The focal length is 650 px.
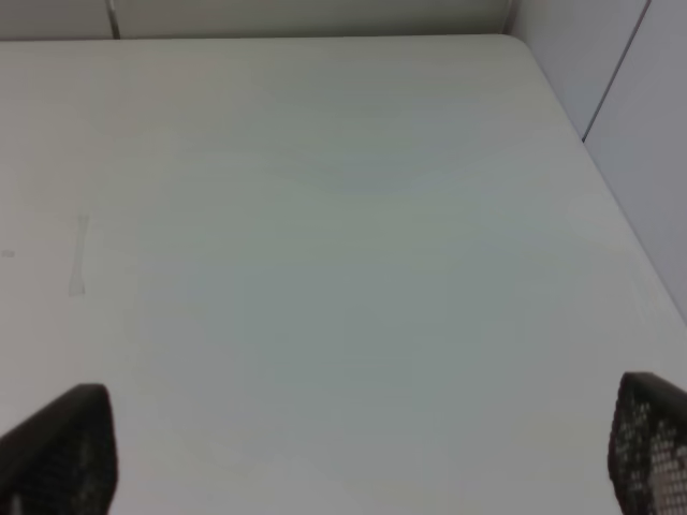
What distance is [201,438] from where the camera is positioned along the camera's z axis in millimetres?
381

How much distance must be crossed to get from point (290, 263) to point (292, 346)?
0.073 metres

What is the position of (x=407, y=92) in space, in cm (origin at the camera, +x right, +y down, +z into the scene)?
(5.9, -16.0, 63.2)

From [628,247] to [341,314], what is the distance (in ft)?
0.768

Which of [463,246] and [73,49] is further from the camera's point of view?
[73,49]

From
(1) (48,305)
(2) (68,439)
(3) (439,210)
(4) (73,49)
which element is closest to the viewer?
(2) (68,439)

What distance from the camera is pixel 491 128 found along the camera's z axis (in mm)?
603

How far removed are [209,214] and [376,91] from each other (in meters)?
0.222

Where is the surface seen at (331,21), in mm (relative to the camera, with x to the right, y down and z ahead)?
(-17, -259, 717)

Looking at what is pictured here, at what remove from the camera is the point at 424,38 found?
0.702 metres

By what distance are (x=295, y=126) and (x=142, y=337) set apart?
0.815ft

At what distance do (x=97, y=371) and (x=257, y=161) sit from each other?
0.223 metres

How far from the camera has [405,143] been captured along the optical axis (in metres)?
0.580

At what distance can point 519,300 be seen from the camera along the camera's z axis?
46.6cm

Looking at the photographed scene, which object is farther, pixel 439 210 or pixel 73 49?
pixel 73 49

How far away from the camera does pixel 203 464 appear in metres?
0.371

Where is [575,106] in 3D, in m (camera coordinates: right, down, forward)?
(0.211, -0.140, 0.607)

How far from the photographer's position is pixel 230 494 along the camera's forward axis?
36.0cm

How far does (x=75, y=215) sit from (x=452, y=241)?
11.25 inches

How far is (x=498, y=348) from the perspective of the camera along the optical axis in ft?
1.434

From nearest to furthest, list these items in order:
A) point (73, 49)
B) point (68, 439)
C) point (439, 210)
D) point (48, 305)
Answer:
point (68, 439)
point (48, 305)
point (439, 210)
point (73, 49)

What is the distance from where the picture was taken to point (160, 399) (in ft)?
1.303

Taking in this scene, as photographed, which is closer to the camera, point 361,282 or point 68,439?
point 68,439
